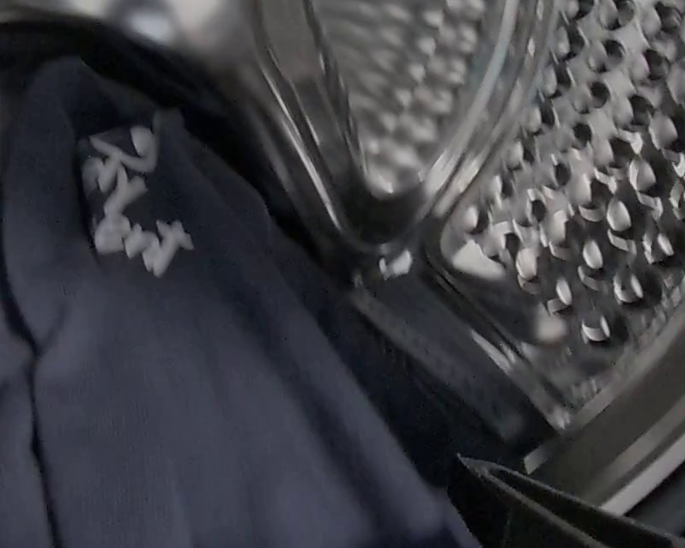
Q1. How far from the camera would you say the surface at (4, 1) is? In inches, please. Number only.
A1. 5.0

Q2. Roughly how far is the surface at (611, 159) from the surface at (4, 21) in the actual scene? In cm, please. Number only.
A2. 31.9

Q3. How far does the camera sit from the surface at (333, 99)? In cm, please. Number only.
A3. 23.3

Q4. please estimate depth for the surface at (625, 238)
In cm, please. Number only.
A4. 24.2

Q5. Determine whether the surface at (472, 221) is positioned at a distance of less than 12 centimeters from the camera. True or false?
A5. False.

